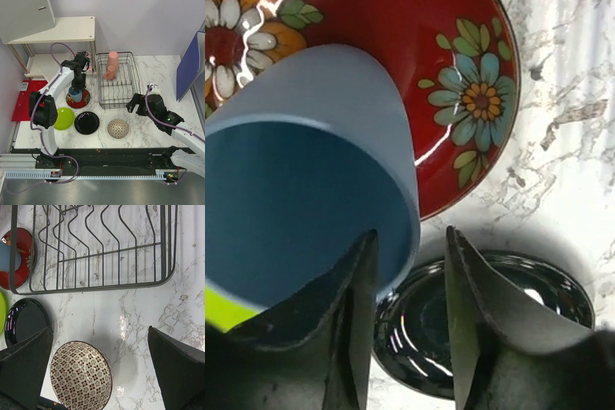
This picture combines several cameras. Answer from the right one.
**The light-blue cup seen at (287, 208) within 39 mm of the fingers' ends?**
no

